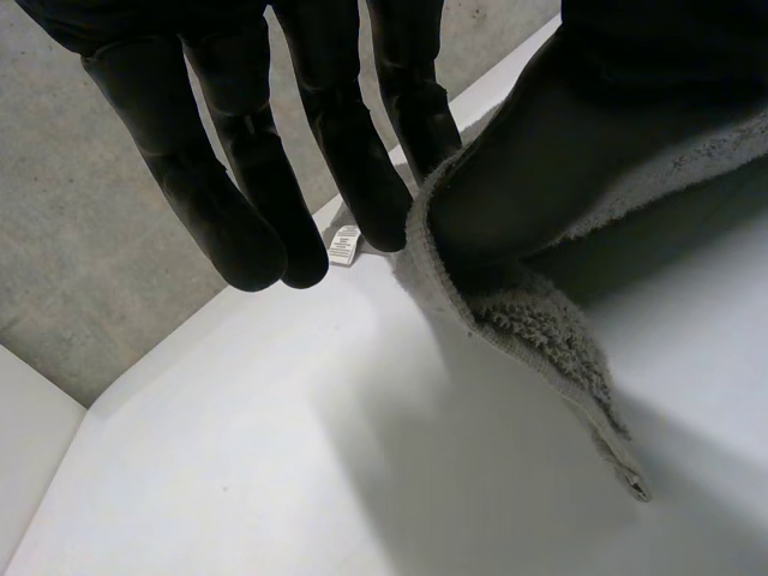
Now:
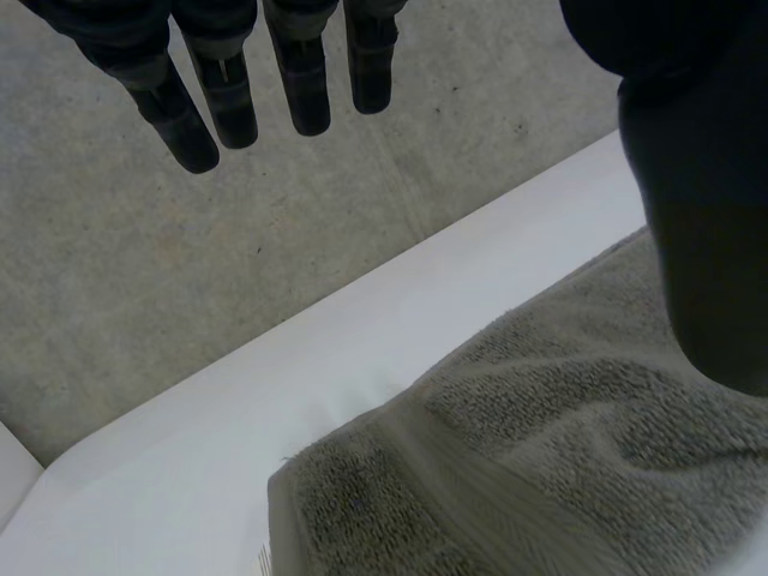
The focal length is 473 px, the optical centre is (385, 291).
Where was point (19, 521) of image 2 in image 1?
[76, 446]
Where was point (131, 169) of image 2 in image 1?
[100, 116]
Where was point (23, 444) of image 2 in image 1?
[64, 391]
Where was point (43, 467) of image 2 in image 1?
[86, 408]
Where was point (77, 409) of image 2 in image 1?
[104, 354]
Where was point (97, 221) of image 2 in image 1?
[80, 172]
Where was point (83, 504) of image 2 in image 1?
[125, 417]
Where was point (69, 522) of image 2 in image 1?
[116, 432]
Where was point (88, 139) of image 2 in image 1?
[51, 91]
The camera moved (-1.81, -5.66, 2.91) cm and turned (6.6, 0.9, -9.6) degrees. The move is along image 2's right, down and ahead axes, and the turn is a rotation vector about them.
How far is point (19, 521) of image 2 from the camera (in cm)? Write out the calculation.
Match in image 1: (76, 446)
Lens distortion: small
Corrected for the turn = (76, 446) rotated by (-6.6, -0.9, 9.6) degrees = (25, 452)
Disparity in y = 452 - 521 = -69 px
Pixels from centre = 452 - 291 = 161 px
Depth = (focal length · move down - pixels from centre · move ahead) / disparity = (473 · (-5.66) - 161 · 2.91) / (-69) = (-2677.18 - 468.51) / (-69) = -3145.69 / (-69) = 45.6 cm
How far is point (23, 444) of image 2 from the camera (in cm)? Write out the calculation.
Match in image 1: (64, 391)
Lens distortion: small
Corrected for the turn = (64, 391) rotated by (-6.6, -0.9, 9.6) degrees = (27, 392)
Disparity in y = 392 - 444 = -52 px
Pixels from centre = 392 - 291 = 101 px
Depth = (focal length · move down - pixels from centre · move ahead) / disparity = (473 · (-5.66) - 101 · 2.91) / (-52) = (-2677.18 - 293.91) / (-52) = -2971.09 / (-52) = 57.1 cm
